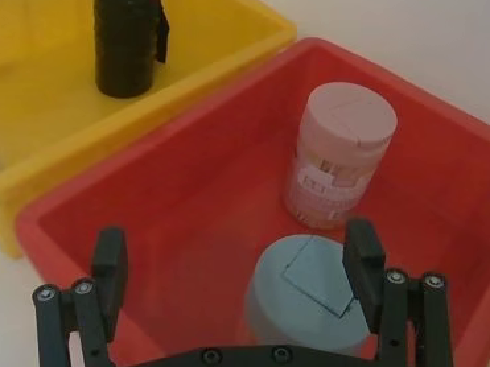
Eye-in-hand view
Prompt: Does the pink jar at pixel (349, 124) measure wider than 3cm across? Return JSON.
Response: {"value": true}

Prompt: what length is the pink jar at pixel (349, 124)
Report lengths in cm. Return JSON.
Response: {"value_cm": 8.8}

